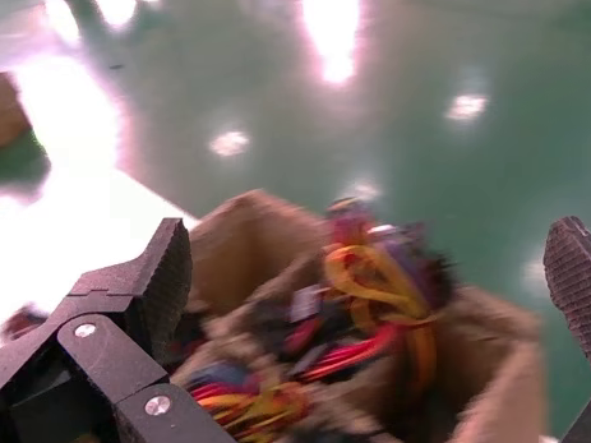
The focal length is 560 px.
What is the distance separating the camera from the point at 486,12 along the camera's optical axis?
9.596 feet

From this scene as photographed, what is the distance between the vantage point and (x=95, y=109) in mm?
2807

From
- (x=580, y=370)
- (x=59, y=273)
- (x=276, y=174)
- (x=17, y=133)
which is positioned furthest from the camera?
(x=17, y=133)

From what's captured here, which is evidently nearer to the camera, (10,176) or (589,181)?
(589,181)

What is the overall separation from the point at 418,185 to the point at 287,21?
1786 millimetres

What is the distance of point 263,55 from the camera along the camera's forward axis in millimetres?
2952

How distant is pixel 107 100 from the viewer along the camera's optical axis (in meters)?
2.866

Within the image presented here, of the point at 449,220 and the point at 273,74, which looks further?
the point at 273,74

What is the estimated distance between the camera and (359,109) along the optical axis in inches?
93.69

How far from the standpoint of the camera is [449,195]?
1.855 meters

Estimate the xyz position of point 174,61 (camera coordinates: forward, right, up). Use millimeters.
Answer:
(3086, -666, 882)

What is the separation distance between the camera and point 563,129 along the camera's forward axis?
202.2 cm

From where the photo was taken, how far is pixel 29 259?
35.74 inches

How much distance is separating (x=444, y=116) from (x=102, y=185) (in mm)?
1564

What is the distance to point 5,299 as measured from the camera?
0.845m

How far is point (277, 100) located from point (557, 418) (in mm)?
1793

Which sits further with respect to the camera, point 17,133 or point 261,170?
point 17,133

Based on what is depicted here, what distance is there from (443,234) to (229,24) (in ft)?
7.363

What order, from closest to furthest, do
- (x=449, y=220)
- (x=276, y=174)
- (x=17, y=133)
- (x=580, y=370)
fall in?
(x=580, y=370) < (x=449, y=220) < (x=276, y=174) < (x=17, y=133)

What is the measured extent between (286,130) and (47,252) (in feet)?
5.044

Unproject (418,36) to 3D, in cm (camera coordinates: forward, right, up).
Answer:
(282.8, 63.7, 96.2)

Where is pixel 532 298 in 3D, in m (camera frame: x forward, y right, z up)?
(1.477, 0.644, -0.208)

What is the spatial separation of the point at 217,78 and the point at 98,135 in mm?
651
